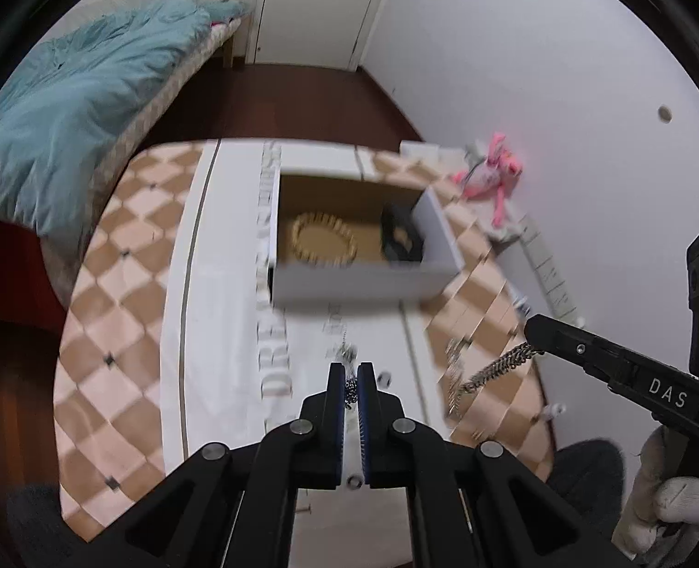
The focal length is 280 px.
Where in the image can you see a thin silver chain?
[350, 394]

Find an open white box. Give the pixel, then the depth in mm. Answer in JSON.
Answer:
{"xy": [359, 280], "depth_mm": 249}

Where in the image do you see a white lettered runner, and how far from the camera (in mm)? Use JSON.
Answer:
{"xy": [226, 352], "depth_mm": 232}

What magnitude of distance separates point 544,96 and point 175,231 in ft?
3.427

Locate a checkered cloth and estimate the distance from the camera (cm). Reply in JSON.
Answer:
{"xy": [115, 314], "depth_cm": 21.2}

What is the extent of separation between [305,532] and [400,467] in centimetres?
19.3

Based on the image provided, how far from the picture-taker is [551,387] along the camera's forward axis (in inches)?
27.48

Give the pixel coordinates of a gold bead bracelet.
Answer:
(323, 240)

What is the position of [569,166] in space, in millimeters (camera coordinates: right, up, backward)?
(646, 357, -594)

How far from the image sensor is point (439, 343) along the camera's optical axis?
11.59 inches

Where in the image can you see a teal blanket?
(69, 112)

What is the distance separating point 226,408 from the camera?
0.679 feet

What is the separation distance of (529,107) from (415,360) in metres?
0.951

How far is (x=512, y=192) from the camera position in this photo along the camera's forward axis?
833 millimetres

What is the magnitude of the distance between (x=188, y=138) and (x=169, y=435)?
1302 millimetres

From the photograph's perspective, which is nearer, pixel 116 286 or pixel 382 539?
pixel 382 539

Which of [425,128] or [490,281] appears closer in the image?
[490,281]

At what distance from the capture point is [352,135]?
51.30 inches

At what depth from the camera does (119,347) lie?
19.9cm

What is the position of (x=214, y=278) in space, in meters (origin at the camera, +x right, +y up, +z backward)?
(-0.137, 0.006, -0.264)

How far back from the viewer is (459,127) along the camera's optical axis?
1026mm

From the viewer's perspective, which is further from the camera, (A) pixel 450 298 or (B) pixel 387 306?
(A) pixel 450 298

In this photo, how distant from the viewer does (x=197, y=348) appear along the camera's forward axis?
225 mm
